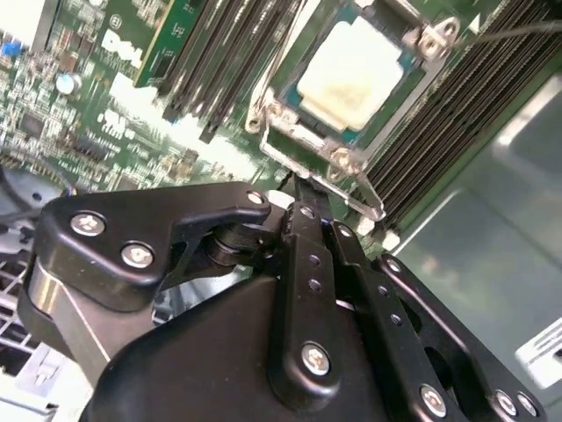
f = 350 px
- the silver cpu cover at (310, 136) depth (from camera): 191 mm.
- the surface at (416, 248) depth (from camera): 214 mm.
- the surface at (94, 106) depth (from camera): 185 mm.
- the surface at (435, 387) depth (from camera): 69 mm.
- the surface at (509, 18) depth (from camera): 169 mm.
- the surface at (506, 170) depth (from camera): 183 mm.
